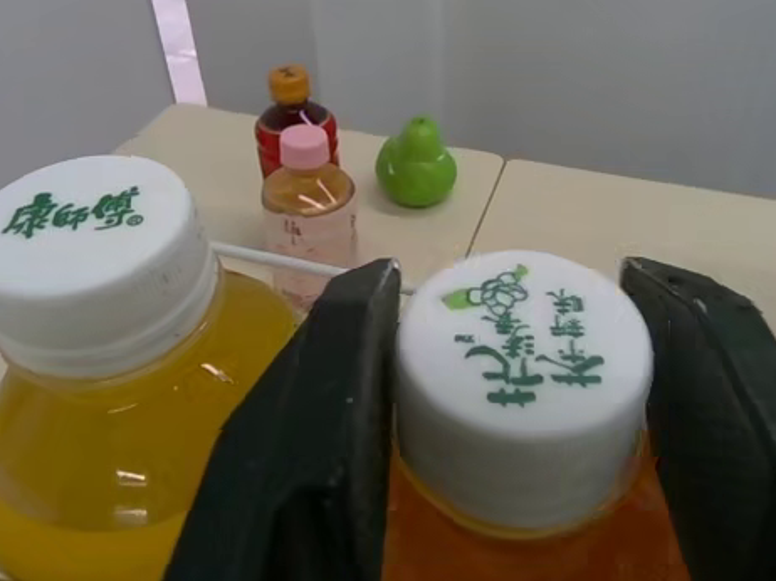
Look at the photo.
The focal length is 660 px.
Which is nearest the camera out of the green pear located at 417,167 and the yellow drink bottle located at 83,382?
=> The yellow drink bottle is closest.
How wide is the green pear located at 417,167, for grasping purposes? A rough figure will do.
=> That'd be about 69 millimeters.
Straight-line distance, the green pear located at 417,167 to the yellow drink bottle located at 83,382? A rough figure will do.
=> It comes to 475 millimeters.
